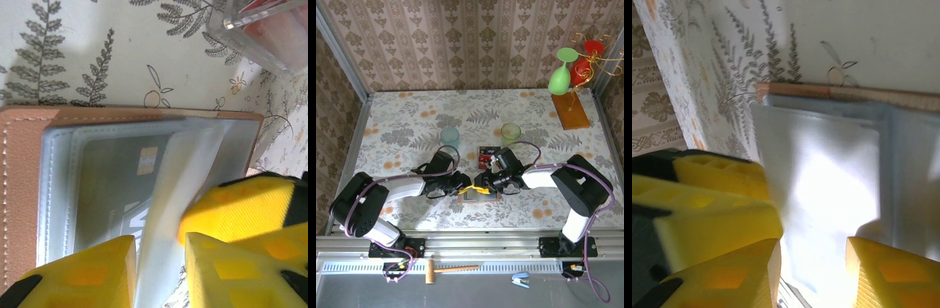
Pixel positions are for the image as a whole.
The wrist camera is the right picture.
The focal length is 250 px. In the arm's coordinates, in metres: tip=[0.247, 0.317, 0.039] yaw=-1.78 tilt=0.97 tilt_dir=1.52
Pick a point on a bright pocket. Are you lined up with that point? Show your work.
Bright pocket: pixel (828, 186)
Where the gripper would land if lowered straight down: (841, 231)
Gap right in the picture ≈ -0.008 m
Gap up in the picture ≈ 0.019 m
Picture right, in the arm's axes = (cos(yaw), sin(yaw)) = (cos(-1.78), sin(-1.78)) = (-0.208, -0.978)
Picture up, in the arm's axes = (-sin(yaw), cos(yaw)) = (0.978, -0.208)
Move = gap right × picture right + gap up × picture up = -0.008 × (-0.208, -0.978) + 0.019 × (0.978, -0.208) = (0.020, 0.004) m
Target = tip + move = (0.247, 0.317) + (0.020, 0.004) = (0.267, 0.321) m
Distance to move = √(0.020² + 0.004²) = 0.02040 m
Lined up (within 0.02 m)? 0.02040 ≥ 0.02, so no
